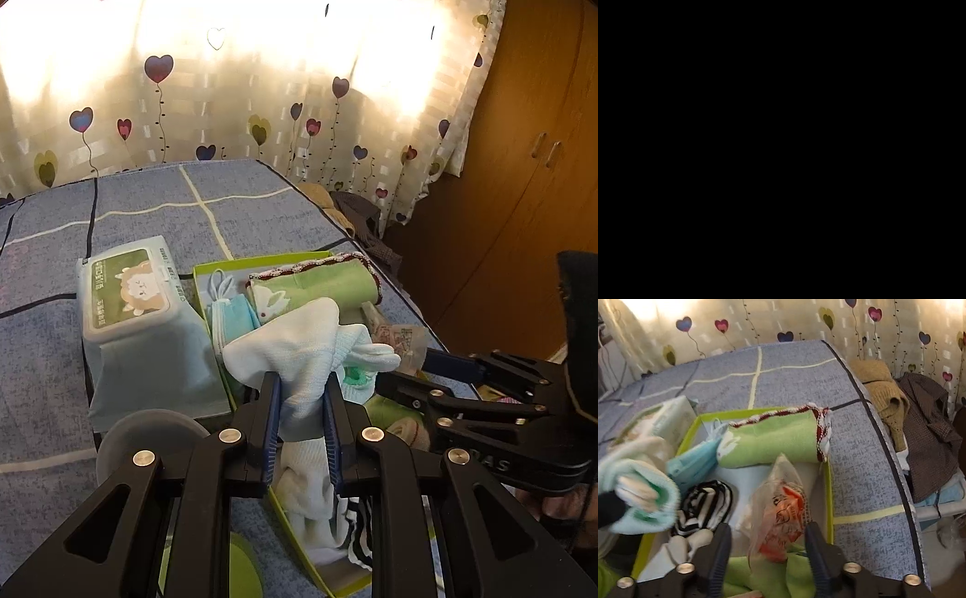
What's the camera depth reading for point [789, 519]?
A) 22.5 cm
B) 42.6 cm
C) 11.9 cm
C
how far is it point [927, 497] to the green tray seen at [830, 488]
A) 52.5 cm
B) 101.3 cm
A
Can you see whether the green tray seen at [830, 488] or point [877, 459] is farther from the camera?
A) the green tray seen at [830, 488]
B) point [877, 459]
B
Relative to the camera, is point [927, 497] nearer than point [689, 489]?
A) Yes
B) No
B
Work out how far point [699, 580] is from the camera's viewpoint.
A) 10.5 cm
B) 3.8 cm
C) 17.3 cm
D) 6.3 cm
D
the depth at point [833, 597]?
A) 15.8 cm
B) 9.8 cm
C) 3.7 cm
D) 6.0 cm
D
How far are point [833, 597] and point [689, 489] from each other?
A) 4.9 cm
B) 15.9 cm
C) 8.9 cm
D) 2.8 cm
B
